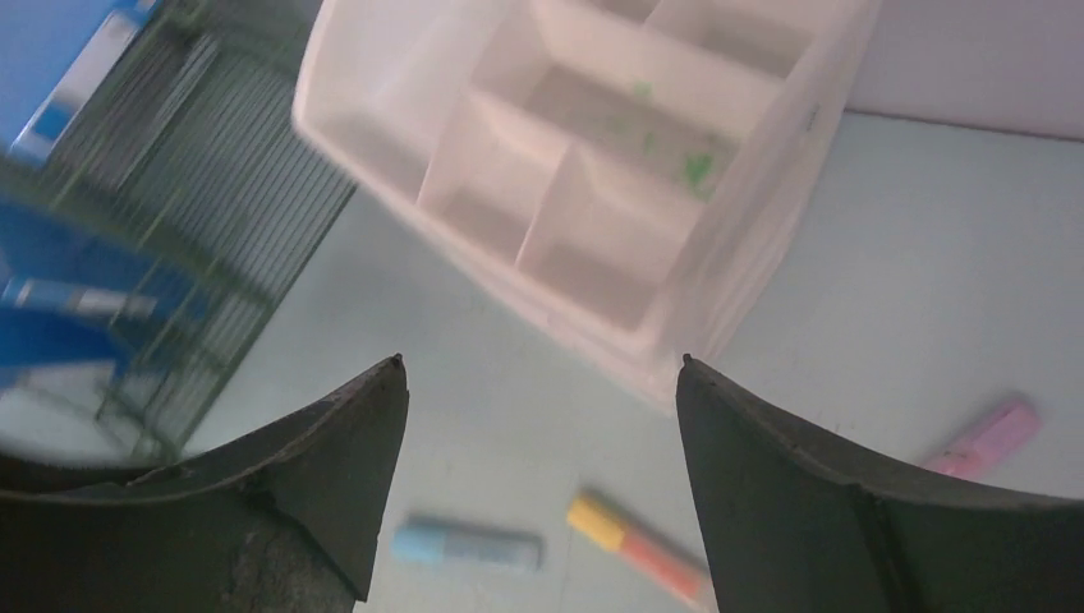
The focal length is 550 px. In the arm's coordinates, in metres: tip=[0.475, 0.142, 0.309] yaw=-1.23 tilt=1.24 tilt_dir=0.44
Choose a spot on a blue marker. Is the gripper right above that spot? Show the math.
Blue marker: pixel (427, 543)
Going straight down, the gripper lands at: (649, 452)
Offset right in the image ≈ -0.172 m
Offset up in the image ≈ -0.066 m
Image right, in the arm's axes = (cos(yaw), sin(yaw)) = (cos(-1.23), sin(-1.23)) = (0.334, -0.942)
Image up, in the arm's axes = (-sin(yaw), cos(yaw)) = (0.942, 0.334)
Move = offset right × image right + offset up × image up = -0.172 × (0.334, -0.942) + (-0.066) × (0.942, 0.334) = (-0.120, 0.140) m
New position = tip + move = (0.475, 0.142) + (-0.120, 0.140) = (0.355, 0.282) m
Length of the move = √((-0.120)² + 0.140²) = 0.184 m
Lined up (within 0.02 m)? 0.184 ≥ 0.02, so no
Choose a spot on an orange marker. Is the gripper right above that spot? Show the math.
Orange marker: pixel (615, 535)
Going straight down, the gripper lands at: (649, 452)
Offset right in the image ≈ -0.026 m
Offset up in the image ≈ -0.059 m
Image right, in the arm's axes = (cos(yaw), sin(yaw)) = (cos(-1.23), sin(-1.23)) = (0.334, -0.942)
Image up, in the arm's axes = (-sin(yaw), cos(yaw)) = (0.942, 0.334)
Move = offset right × image right + offset up × image up = -0.026 × (0.334, -0.942) + (-0.059) × (0.942, 0.334) = (-0.064, 0.005) m
New position = tip + move = (0.475, 0.142) + (-0.064, 0.005) = (0.411, 0.147) m
Length of the move = √((-0.064)² + 0.005²) = 0.064 m
Lined up (within 0.02 m)? 0.064 ≥ 0.02, so no
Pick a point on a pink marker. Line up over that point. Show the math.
Pink marker: pixel (977, 452)
Going straight down, the gripper lands at: (649, 452)
Offset right in the image ≈ 0.210 m
Offset up in the image ≈ -0.006 m
Image right, in the arm's axes = (cos(yaw), sin(yaw)) = (cos(-1.23), sin(-1.23)) = (0.334, -0.942)
Image up, in the arm's axes = (-sin(yaw), cos(yaw)) = (0.942, 0.334)
Move = offset right × image right + offset up × image up = 0.210 × (0.334, -0.942) + (-0.006) × (0.942, 0.334) = (0.064, -0.200) m
New position = tip + move = (0.475, 0.142) + (0.064, -0.200) = (0.539, -0.058) m
Length of the move = √(0.064² + (-0.200)²) = 0.210 m
Lined up to begin with (within 0.02 m)? 0.210 ≥ 0.02, so no
